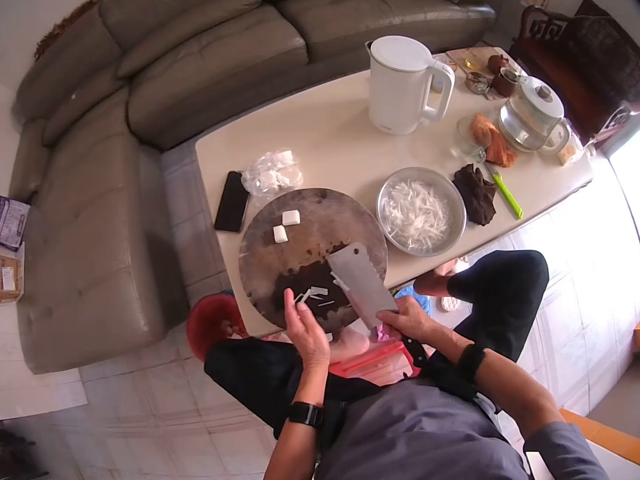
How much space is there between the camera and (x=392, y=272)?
0.561 metres

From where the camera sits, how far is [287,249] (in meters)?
0.593

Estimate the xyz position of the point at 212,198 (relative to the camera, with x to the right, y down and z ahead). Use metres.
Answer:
(-0.278, -0.111, 0.689)

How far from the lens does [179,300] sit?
98.4cm

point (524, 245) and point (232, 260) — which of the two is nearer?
point (232, 260)

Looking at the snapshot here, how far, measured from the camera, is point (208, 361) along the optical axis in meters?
0.574

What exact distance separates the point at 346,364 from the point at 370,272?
52.3 centimetres

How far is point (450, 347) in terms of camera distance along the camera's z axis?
15.68 inches

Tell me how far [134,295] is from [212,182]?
439 mm

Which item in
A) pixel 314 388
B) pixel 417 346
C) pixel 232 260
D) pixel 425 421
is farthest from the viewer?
pixel 232 260

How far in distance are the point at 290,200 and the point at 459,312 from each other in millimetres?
811

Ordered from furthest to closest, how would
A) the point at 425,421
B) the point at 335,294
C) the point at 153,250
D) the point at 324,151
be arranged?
the point at 153,250
the point at 324,151
the point at 335,294
the point at 425,421

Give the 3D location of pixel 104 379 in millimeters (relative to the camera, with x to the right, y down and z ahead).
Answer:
(-1197, 775, 1076)

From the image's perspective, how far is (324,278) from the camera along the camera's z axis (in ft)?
1.863

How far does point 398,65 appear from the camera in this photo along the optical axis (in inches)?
18.67

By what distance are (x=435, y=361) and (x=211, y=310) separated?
738 millimetres

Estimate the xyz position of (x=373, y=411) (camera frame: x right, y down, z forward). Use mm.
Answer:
(82, 240, 338)

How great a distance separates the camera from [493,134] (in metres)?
0.600

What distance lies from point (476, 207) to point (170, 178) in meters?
1.338

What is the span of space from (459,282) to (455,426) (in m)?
0.432

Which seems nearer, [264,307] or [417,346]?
[417,346]

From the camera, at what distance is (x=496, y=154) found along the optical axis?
1.990 ft

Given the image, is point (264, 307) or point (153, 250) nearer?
point (264, 307)
